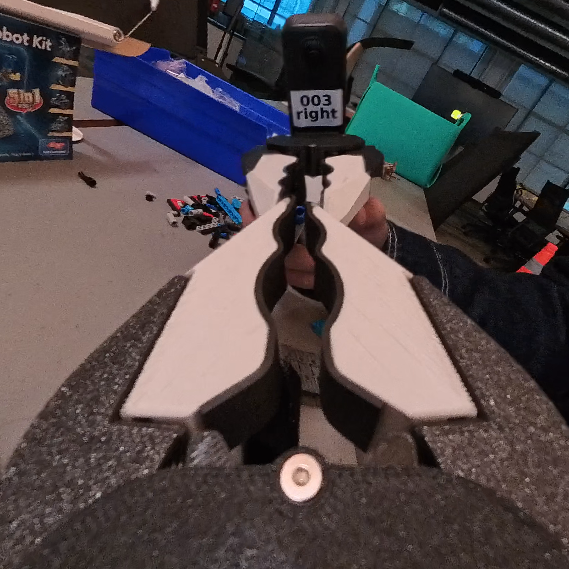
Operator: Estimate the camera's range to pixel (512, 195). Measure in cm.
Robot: 403.2 cm
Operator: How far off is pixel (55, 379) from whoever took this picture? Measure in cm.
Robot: 22.1 cm
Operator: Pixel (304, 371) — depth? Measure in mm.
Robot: 284 mm
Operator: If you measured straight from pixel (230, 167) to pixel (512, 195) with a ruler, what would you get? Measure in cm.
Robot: 451.0 cm
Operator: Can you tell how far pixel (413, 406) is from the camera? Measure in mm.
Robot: 67 mm
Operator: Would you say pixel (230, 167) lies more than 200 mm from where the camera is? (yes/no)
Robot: yes
